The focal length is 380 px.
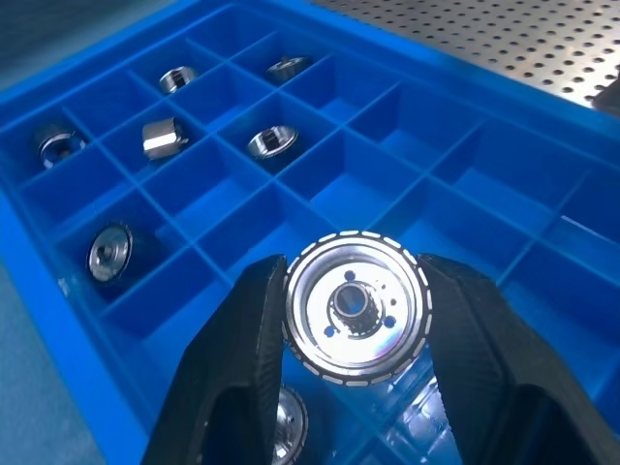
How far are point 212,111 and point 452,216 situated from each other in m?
0.183

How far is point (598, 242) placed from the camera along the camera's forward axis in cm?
18.2

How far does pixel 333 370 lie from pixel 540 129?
16.0cm

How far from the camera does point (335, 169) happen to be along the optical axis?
227mm

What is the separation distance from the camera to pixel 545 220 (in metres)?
0.196

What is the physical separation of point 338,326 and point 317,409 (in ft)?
0.255

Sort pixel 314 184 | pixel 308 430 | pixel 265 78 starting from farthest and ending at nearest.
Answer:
pixel 265 78 > pixel 314 184 > pixel 308 430

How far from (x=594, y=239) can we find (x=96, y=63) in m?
0.313

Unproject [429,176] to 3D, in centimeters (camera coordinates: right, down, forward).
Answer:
(5.8, -2.9, 18.5)

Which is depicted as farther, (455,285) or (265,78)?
(265,78)

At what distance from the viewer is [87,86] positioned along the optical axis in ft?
0.825

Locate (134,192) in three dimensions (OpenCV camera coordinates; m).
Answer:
(-0.097, -0.025, 0.207)

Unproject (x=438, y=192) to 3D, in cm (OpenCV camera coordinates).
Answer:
(6.2, -2.2, 18.6)

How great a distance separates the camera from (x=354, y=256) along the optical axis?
0.102 metres

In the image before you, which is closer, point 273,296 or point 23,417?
point 273,296

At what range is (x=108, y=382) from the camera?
124mm

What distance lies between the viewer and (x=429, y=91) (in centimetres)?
21.5

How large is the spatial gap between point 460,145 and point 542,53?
179 millimetres

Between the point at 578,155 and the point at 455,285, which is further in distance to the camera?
the point at 578,155

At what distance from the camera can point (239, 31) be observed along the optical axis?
30.3 centimetres

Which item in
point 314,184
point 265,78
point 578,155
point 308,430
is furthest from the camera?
point 265,78

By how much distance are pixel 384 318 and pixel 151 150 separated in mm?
195

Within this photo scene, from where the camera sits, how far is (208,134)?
0.733ft
